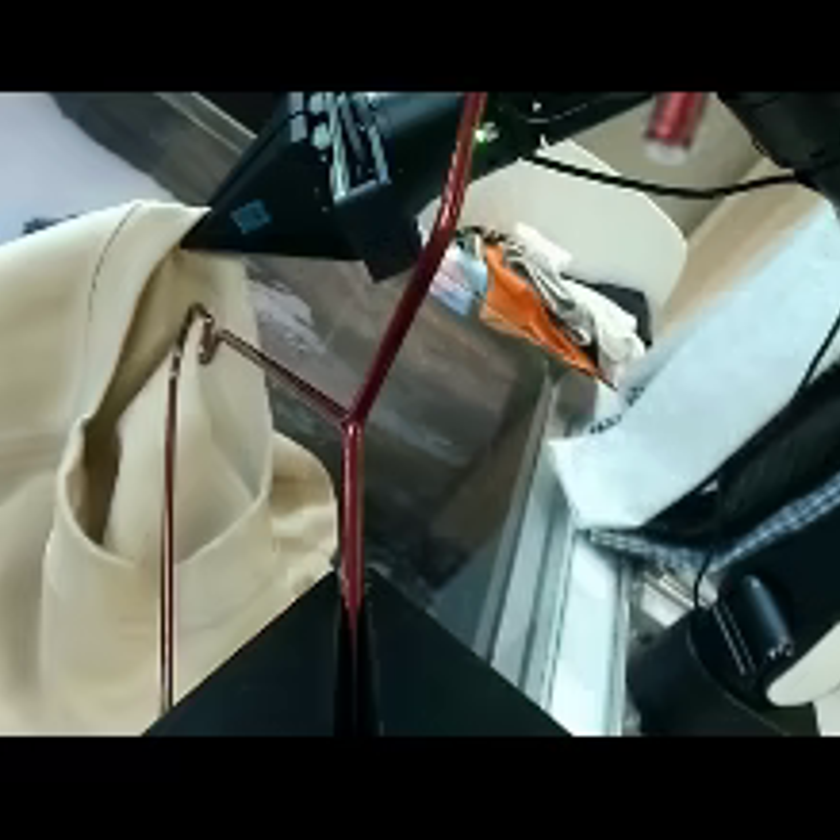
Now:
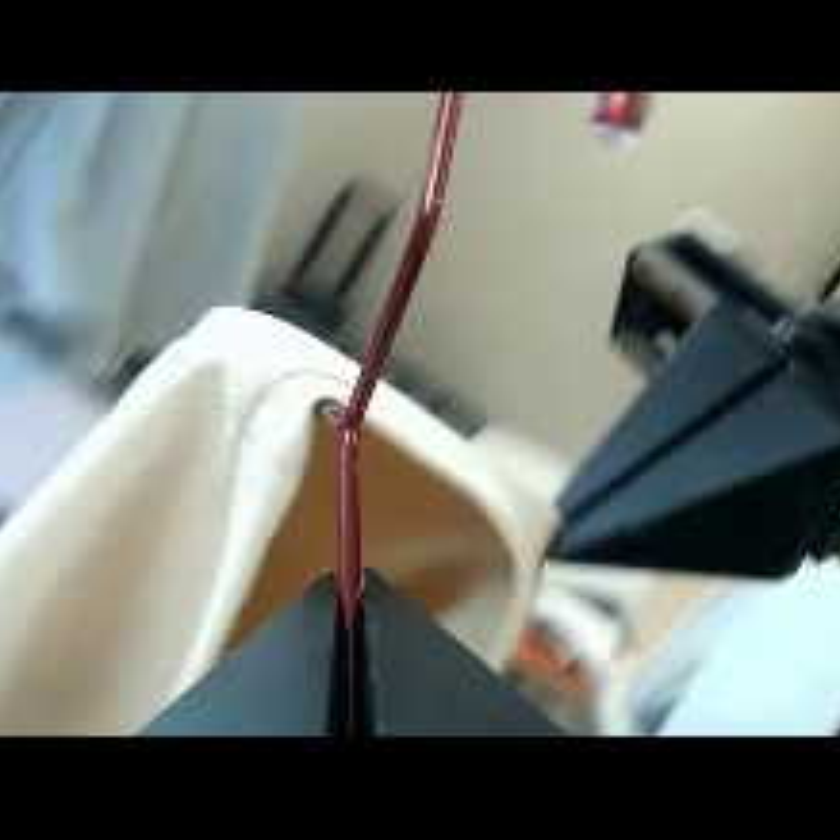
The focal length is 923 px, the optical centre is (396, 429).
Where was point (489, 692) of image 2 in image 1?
on the gripper
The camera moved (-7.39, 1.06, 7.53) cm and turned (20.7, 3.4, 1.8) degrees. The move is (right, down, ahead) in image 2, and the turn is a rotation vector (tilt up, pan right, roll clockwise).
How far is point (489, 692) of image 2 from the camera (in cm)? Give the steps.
In image 1: it moves with the camera, so can't triangulate
Depth by eye ≈ 10.9 cm
